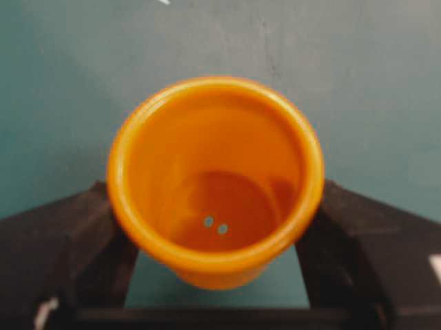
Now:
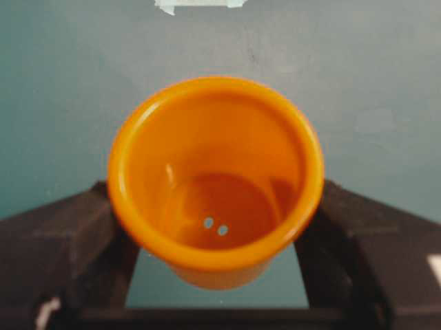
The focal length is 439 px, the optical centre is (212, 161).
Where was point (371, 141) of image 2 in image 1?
[437, 203]
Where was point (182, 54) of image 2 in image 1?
[180, 62]
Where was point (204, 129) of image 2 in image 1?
moved
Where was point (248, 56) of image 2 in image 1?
[269, 65]
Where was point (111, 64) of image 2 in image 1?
[85, 75]
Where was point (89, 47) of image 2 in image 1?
[56, 48]
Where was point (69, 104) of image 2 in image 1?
[27, 136]
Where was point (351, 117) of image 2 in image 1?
[408, 165]
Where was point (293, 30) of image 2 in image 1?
[330, 27]
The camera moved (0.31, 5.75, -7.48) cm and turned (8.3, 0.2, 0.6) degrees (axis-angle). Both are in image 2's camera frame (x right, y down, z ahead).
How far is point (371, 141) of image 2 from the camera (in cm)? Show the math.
Same point in image 1: (437, 203)
Lens distortion: small
With the camera's turn undone = (437, 203) rotated by (-8.3, -0.2, -0.6) degrees = (441, 266)
Parallax in y = 266 - 141 = 125 px
Pixels from centre = 266 - 161 = 105 px
Depth = (focal length · move down - pixels from centre · move ahead) / parallax = (439 · 5.75 - 105 · (-7.48)) / 125 = (2524.25 - (-785.4)) / 125 = 3309.65 / 125 = 26.5 cm
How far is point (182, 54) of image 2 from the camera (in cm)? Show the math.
Same point in image 1: (180, 62)
Lens distortion: small
With the camera's turn undone = (180, 62) rotated by (-8.3, -0.2, -0.6) degrees = (178, 127)
Parallax in y = 127 - 54 = 73 px
Pixels from centre = 127 - 161 = -34 px
Depth = (focal length · move down - pixels from centre · move ahead) / parallax = (439 · 5.75 - (-34) · (-7.48)) / 73 = (2524.25 - 254.32) / 73 = 2269.93 / 73 = 31.1 cm
